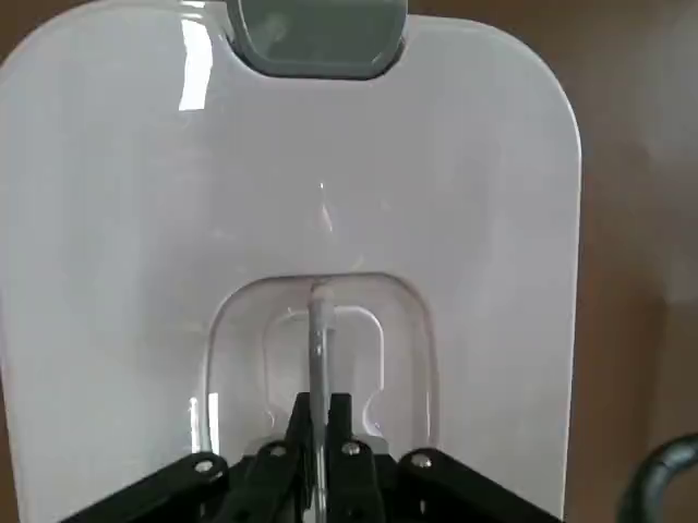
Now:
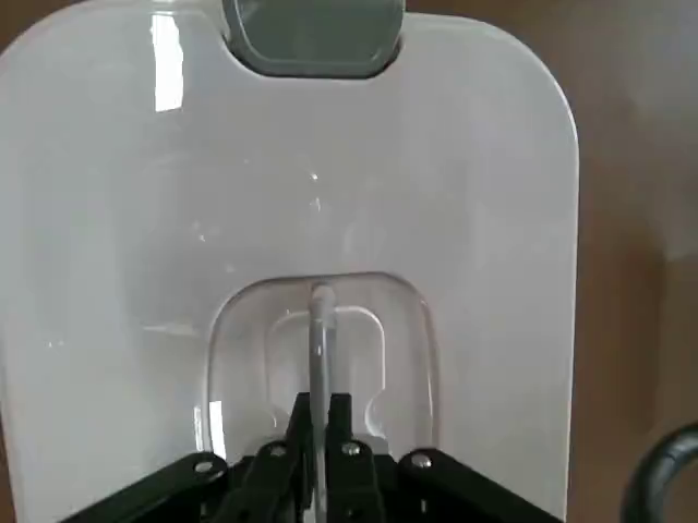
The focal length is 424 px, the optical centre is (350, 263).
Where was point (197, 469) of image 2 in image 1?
on the gripper
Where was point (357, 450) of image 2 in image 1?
on the gripper
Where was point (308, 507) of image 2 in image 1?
on the gripper
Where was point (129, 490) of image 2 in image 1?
on the gripper
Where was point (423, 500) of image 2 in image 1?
on the gripper
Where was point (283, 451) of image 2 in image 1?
on the gripper
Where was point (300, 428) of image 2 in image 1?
on the gripper
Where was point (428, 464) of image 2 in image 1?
on the gripper
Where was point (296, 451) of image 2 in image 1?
on the gripper
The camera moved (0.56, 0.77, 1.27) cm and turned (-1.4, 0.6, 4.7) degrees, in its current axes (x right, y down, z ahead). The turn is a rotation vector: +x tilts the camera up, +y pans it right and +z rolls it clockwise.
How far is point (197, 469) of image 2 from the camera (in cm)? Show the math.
Match in image 1: it moves with the camera, so can't triangulate
Depth ≈ 10.1 cm
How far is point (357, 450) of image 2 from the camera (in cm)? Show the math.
Match in image 1: it moves with the camera, so can't triangulate
Depth ≈ 10.7 cm
